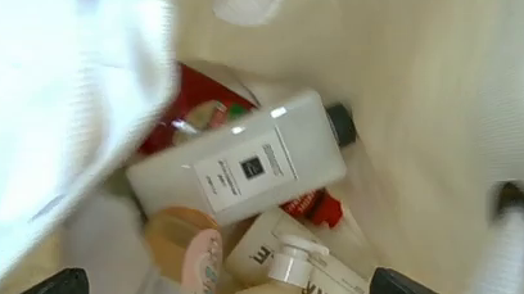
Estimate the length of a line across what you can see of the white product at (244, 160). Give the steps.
Real span ≈ 7.0 cm
Edges: (230, 125), (264, 208)
Apparent span = √((264 − 230)² + (208 − 125)²) = 90 px
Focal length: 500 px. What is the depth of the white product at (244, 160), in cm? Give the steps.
Depth = focal length × real span / apparent span = 500 × 7.0 / 90 = 38.9 cm
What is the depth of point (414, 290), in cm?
12.1
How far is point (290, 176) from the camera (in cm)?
39.4
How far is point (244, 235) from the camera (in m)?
0.404
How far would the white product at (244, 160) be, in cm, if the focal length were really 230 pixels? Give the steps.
Depth = focal length × real span / apparent span = 230 × 7.0 / 90 = 17.9 cm
